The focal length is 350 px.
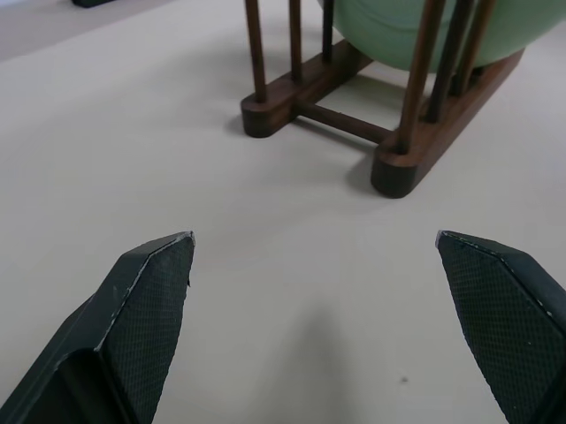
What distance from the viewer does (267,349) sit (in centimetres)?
12.6

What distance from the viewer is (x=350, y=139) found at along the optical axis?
22.1 cm

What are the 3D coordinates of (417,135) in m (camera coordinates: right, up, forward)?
(0.072, 0.042, 0.185)

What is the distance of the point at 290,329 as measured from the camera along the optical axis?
13.2 cm

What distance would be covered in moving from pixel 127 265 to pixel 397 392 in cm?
9.5

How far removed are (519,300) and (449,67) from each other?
0.484 ft

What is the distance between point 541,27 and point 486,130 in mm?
62

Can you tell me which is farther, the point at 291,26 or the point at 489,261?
the point at 291,26

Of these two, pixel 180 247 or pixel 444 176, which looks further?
pixel 444 176

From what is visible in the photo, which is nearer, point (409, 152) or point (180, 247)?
point (180, 247)

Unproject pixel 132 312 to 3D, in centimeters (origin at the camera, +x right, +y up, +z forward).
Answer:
(-2.8, -1.8, 6.4)

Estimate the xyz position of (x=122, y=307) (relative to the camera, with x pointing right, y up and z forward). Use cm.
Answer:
(-2.9, -1.7, 6.2)

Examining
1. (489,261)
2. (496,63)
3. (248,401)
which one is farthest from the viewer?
(496,63)

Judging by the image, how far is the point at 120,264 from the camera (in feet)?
0.239

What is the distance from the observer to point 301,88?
0.762 ft

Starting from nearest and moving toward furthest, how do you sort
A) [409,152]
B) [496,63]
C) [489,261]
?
1. [489,261]
2. [409,152]
3. [496,63]

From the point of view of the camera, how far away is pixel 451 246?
95 millimetres

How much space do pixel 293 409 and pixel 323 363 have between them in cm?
1.8

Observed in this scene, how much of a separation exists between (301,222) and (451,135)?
10.7cm

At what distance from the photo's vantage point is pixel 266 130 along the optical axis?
0.728 feet

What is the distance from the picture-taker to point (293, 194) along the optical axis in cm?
18.8

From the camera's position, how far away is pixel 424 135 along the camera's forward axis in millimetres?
185

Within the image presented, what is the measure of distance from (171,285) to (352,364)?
2.89 inches
